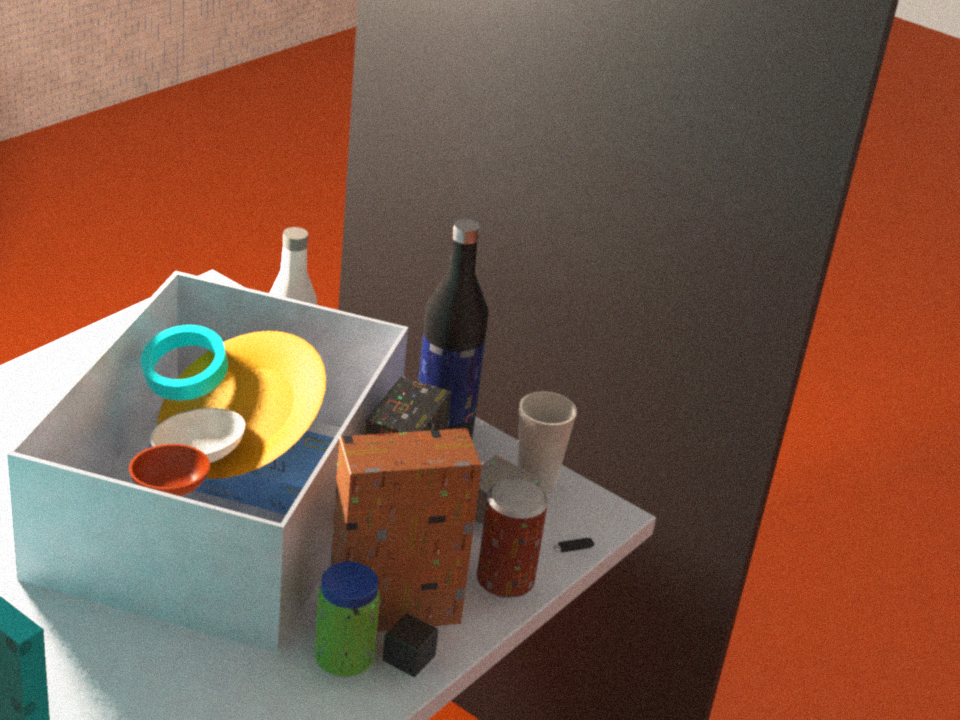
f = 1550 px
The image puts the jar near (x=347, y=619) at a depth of 1.5 m.
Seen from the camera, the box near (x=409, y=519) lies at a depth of 1.6 m.
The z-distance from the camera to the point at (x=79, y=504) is 1.6 m.
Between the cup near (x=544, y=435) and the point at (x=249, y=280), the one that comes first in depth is the cup near (x=544, y=435).
